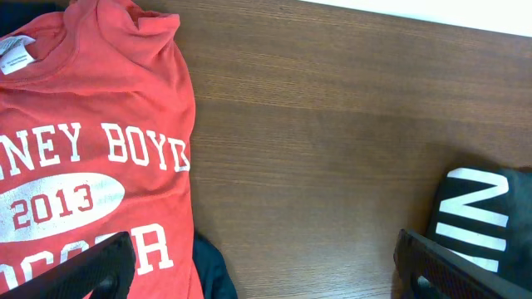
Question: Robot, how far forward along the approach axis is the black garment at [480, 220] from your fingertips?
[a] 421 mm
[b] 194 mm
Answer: b

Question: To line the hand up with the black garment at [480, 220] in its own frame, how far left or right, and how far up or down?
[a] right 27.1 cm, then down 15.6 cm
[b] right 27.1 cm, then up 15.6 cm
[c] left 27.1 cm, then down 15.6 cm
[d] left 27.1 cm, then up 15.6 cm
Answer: a

